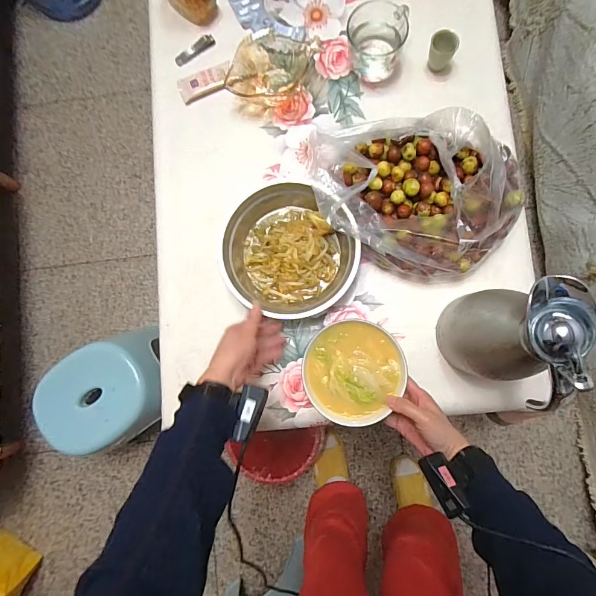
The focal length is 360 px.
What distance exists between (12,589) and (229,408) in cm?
109.5

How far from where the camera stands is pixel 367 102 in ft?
2.040

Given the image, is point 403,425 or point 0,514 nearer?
point 403,425

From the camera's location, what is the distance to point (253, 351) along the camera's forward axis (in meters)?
0.509

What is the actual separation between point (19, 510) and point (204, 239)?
1.133 meters

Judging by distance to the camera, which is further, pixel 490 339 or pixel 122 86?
pixel 122 86

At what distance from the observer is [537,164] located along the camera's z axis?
94.8 cm

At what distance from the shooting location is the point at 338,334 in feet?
1.802

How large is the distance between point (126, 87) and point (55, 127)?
259 millimetres

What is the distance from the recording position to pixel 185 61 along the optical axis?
2.117ft

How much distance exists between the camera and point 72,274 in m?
1.201

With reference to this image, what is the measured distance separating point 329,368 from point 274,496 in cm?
73.5

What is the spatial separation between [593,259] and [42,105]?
1611 millimetres

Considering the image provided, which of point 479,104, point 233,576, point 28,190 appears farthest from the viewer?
point 28,190

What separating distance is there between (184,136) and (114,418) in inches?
27.01

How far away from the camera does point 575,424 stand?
0.977 metres

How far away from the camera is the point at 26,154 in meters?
1.194

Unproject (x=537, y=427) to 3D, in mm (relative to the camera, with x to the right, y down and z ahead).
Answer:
(688, 368, 1006)

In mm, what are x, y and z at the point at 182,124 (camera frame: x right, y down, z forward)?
(-199, -306, 644)

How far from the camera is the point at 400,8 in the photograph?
0.545 m

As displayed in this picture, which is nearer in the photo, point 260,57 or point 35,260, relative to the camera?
point 260,57

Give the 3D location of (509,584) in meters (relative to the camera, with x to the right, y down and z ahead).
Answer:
(0.222, 0.297, 0.374)

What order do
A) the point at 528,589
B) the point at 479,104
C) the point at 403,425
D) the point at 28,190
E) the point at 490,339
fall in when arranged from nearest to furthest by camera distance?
the point at 528,589 < the point at 490,339 < the point at 403,425 < the point at 479,104 < the point at 28,190
